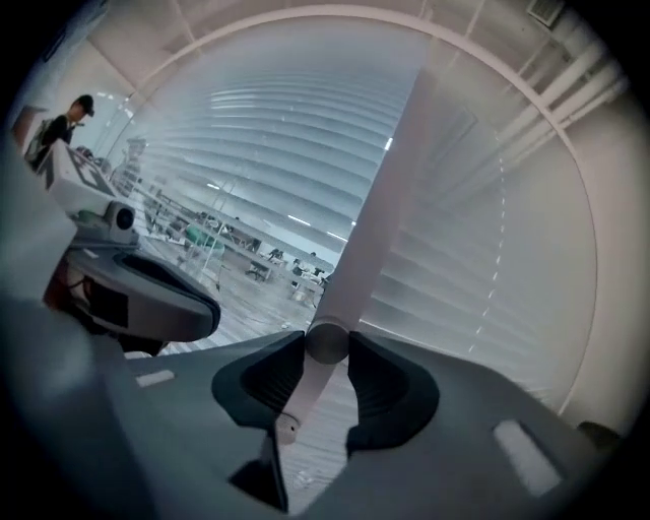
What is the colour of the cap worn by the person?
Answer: The cap is black.
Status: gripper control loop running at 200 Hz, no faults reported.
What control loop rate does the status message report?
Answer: 200 Hz
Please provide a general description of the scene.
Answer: The photo is a wide-angle, circular view of an indoor space, with dark corners around the image. A gripper occupies the lower part of the view, and a large area of pale horizontal slats fills much of the background. Part of a room with furnishings is visible beyond, and a person appears at the left.
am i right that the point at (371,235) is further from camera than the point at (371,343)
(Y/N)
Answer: Y
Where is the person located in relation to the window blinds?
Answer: The person is to the left of the blinds.
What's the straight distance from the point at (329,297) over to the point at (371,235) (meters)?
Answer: 0.059
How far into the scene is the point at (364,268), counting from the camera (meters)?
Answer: 0.119
